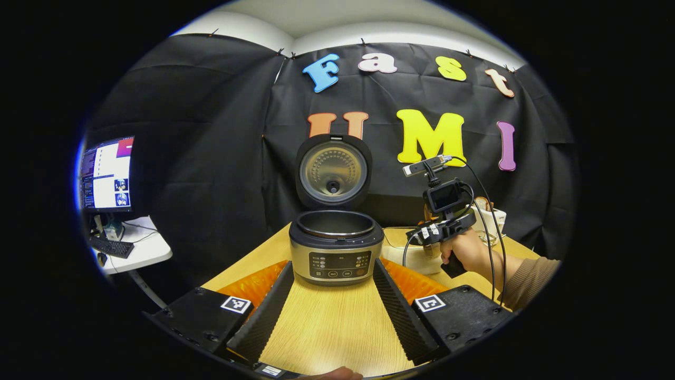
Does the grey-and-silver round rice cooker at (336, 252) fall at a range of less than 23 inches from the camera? Yes.
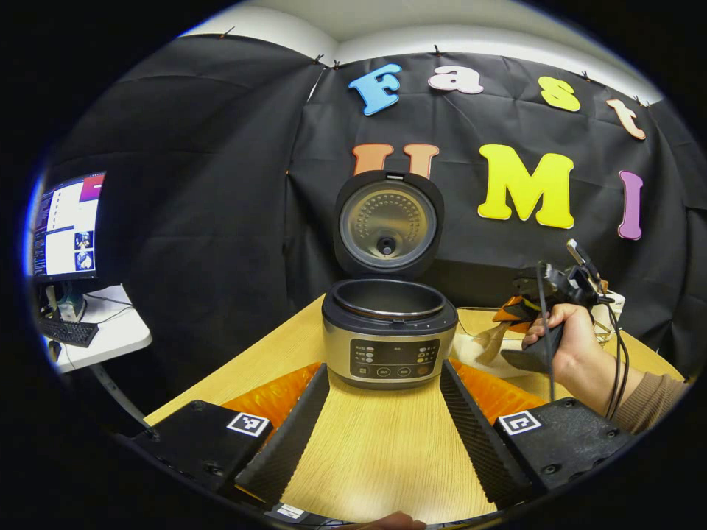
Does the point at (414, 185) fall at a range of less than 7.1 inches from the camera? No.
